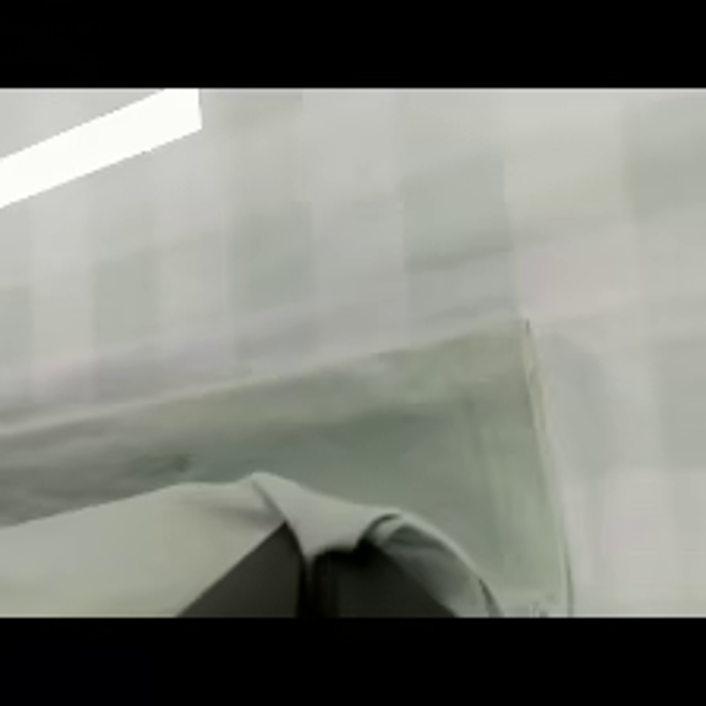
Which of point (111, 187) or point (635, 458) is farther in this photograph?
point (111, 187)

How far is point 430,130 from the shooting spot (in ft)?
0.888

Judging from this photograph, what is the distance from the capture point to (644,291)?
22.8 centimetres

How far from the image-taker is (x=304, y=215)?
29.2 cm

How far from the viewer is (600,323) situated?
0.233 m

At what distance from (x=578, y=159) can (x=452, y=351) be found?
0.077 m

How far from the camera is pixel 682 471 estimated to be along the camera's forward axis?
214 mm

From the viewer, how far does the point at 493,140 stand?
0.850 feet

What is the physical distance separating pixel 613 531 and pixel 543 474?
27 millimetres

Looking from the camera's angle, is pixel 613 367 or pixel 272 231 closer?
pixel 613 367

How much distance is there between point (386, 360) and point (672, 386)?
95mm

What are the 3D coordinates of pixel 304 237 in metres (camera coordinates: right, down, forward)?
(-0.001, -0.063, 0.291)

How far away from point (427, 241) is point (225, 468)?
11.9 centimetres

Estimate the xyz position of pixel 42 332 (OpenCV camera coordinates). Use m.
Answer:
(-0.129, -0.030, 0.353)

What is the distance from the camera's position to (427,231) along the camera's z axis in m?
0.266

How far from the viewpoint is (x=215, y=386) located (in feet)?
0.992

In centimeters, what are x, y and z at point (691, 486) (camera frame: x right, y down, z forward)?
(11.3, 2.7, 21.3)

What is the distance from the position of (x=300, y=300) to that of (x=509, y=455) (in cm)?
10.2

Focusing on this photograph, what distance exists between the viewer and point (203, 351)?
1.012 feet

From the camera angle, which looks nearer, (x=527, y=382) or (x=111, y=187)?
(x=527, y=382)
